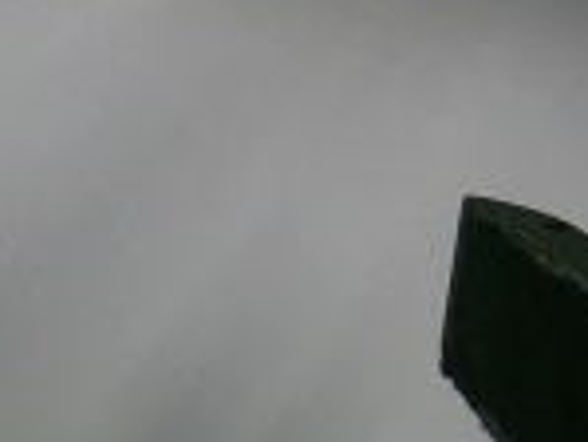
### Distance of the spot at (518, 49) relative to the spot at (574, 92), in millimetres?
21 mm

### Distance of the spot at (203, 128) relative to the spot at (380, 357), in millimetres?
77 mm

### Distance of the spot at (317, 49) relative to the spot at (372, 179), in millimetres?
47 mm

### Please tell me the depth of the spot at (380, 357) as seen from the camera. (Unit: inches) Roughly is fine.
8 in

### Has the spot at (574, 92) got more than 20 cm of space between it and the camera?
yes

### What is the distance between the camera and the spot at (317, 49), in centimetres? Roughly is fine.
26 cm

